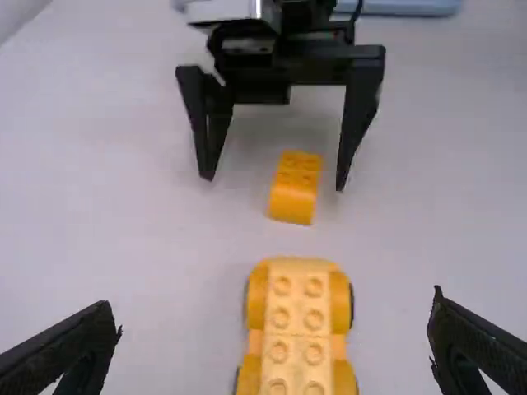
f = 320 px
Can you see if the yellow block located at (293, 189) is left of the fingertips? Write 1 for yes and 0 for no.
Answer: 0
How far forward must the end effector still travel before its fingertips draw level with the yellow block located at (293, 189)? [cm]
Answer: 13.6 cm.
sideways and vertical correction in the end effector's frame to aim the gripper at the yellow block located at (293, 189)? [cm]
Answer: Right by 1.6 cm, down by 2.0 cm.
